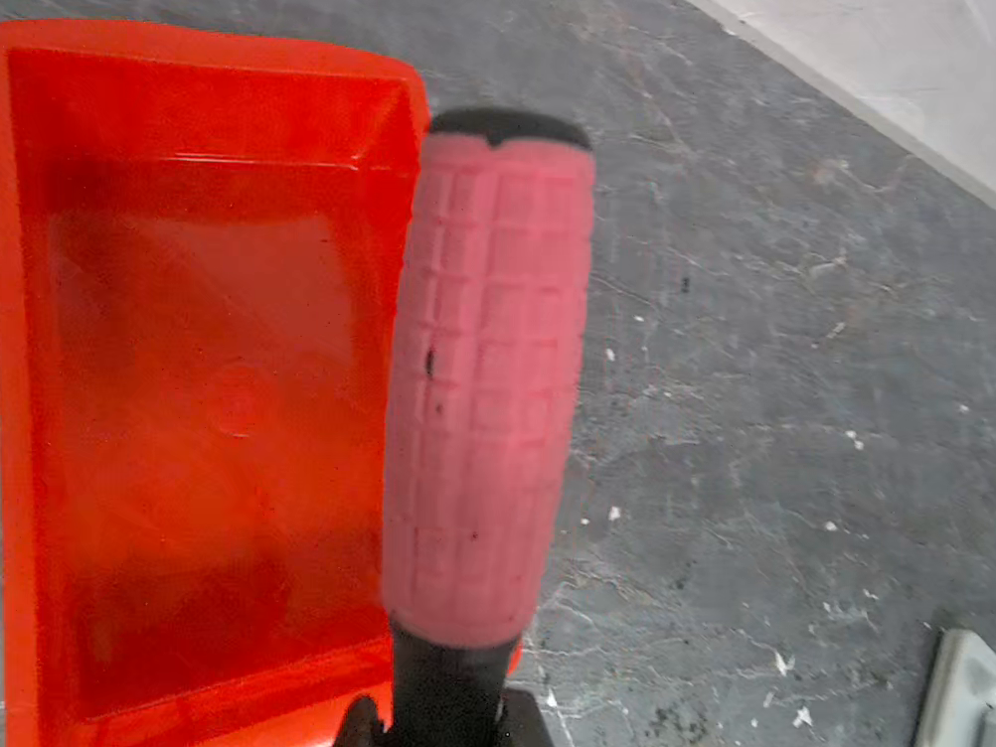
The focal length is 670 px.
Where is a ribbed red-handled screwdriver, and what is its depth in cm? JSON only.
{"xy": [488, 327], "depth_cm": 6.8}
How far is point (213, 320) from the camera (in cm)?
24.5
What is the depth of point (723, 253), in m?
0.365
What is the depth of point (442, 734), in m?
0.080
